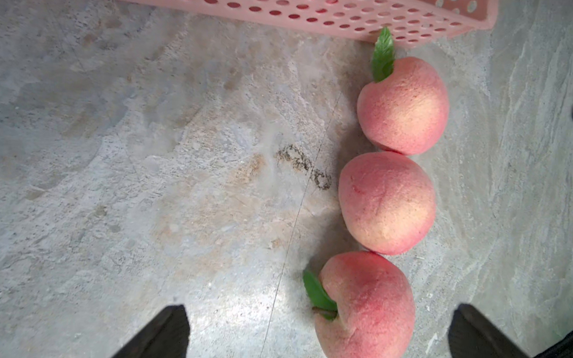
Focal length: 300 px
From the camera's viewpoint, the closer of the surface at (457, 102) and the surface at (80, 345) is the surface at (80, 345).
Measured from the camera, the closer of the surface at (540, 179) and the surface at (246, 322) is the surface at (246, 322).
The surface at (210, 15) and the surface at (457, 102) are 10.4 inches apart.
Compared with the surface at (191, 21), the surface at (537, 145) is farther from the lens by 6.0 inches.
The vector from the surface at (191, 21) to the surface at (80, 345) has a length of 8.2 inches.
